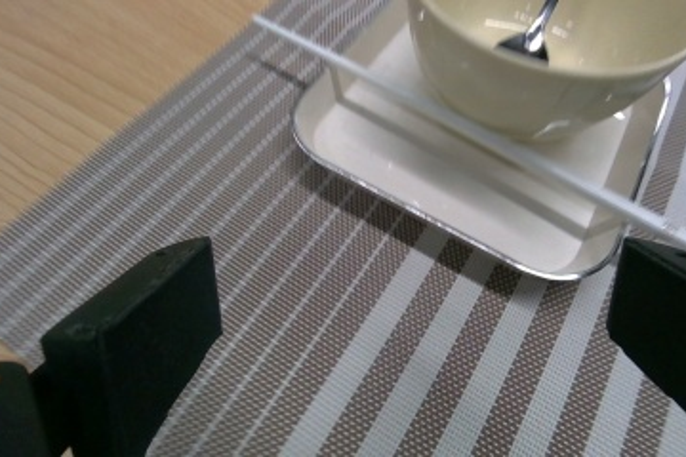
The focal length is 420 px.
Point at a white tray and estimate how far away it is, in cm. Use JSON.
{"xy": [517, 216], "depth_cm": 18.6}
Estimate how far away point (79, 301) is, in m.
0.16
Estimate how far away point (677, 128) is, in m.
0.22
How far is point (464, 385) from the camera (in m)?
0.15
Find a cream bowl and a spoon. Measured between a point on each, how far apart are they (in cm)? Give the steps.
Cream bowl: pixel (620, 42), depth ~ 19.5 cm
Spoon: pixel (524, 42), depth ~ 19.4 cm
Difference across the image ~ 4.6 cm
Depth difference = 19.5 - 19.4 = 0.1 cm
Distance = sqrt(difference across the image**2 + depth difference**2) = sqrt(4.6**2 + 0.1**2) = 4.6 cm
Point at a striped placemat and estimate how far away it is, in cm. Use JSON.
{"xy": [399, 349], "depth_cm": 16.0}
